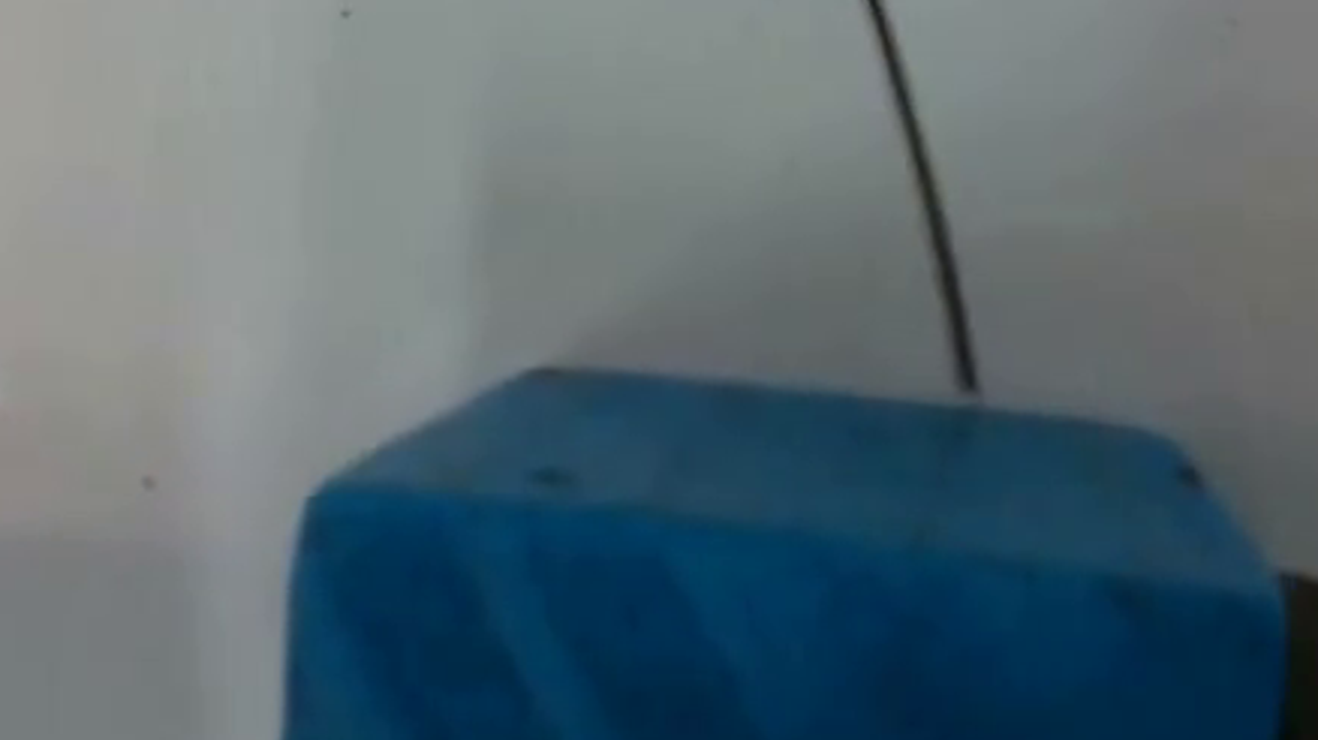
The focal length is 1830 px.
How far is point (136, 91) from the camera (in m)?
0.16
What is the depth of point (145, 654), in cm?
15.9
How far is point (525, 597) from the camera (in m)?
0.10
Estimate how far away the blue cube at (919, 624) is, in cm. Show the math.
True span: about 5.2 cm
Opposite edges: (290, 624), (1283, 624)
Apparent span = 1283 - 290 = 993 px
Depth = focal length * true span / apparent span = 1830 * 5.2 / 993 = 9.6 cm
